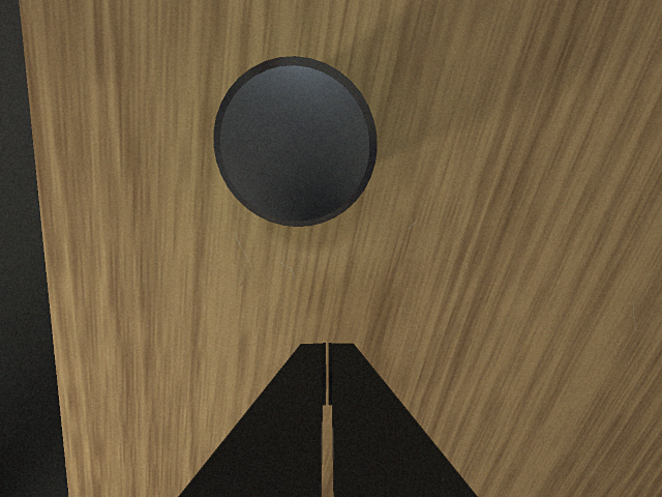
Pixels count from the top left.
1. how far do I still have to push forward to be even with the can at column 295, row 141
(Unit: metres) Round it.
0.06 m.
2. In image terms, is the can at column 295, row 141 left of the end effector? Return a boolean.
True
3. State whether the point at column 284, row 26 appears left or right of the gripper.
Left.
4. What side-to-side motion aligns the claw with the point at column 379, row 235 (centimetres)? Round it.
Right by 4 cm.
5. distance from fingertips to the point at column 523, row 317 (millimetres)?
263 mm.
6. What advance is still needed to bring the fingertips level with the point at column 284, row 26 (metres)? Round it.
0.17 m.
